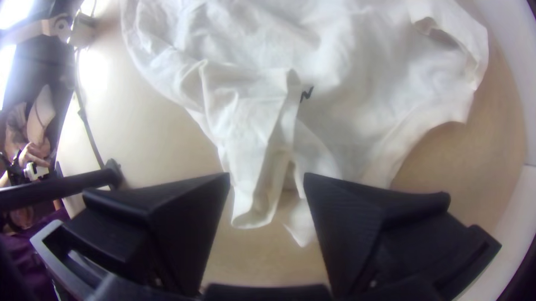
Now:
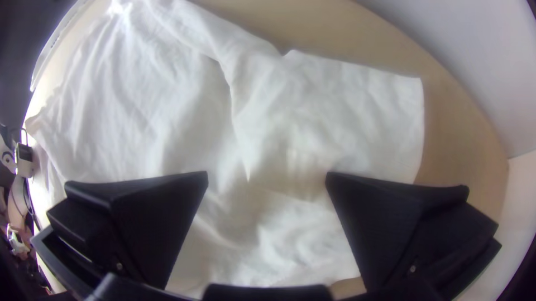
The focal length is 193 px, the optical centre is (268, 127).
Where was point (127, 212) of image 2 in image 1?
on the gripper
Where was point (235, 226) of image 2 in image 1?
[399, 52]
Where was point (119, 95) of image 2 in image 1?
out of view
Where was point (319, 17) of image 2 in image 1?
out of view
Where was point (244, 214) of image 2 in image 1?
[404, 46]
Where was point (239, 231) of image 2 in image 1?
[400, 57]
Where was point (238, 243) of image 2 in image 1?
[398, 66]
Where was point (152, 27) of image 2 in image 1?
out of view
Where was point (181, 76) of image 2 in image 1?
out of view
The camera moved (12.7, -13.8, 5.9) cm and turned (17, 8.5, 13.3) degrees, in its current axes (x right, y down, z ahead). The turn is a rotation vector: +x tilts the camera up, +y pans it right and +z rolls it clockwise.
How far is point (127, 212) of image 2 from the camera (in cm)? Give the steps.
Match in image 1: it moves with the camera, so can't triangulate
Estimated depth: about 4.4 cm
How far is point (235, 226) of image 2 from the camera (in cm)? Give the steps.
Match in image 1: (399, 52)
Lens distortion: too large to triangulate
Estimated depth: about 14.3 cm
